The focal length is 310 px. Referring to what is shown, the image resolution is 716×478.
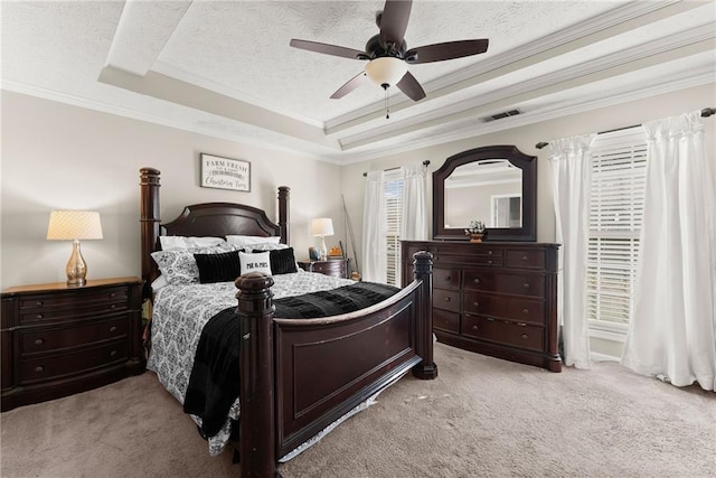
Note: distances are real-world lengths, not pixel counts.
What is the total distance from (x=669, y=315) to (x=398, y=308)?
2.21 metres

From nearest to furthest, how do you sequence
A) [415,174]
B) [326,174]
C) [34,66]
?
1. [34,66]
2. [415,174]
3. [326,174]

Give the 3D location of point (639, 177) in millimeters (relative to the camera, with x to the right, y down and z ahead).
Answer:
(2523, -552, 2770)

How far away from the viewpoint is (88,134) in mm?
2920

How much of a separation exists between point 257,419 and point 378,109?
11.1ft

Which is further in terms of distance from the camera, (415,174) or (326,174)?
(326,174)

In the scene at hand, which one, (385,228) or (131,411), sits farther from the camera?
(385,228)

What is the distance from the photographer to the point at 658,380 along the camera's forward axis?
2576 millimetres

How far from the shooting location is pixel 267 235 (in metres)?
4.13

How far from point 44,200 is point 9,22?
1418 mm

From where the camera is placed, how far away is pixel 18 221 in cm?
259

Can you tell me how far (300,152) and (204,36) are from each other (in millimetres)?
2270

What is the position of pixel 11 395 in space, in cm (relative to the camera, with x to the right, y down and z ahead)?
(-248, 112, 221)

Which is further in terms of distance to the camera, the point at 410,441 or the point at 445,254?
the point at 445,254

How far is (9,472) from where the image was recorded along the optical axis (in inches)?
64.2

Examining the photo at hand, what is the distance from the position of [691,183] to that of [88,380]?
5.06 metres

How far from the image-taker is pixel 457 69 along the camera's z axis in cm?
296

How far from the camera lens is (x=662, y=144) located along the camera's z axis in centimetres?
258

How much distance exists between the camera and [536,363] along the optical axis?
288cm

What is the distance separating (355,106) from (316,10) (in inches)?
65.5

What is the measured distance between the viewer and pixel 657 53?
2.33 metres

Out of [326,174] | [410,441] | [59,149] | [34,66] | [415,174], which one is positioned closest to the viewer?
[410,441]

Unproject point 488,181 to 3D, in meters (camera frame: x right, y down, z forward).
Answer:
(1.53, -0.67, 3.64)
